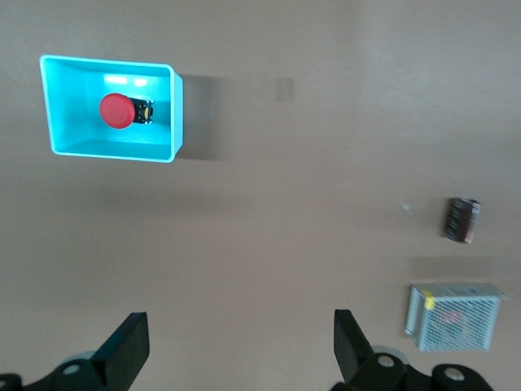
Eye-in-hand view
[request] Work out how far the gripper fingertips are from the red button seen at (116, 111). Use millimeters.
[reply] 285
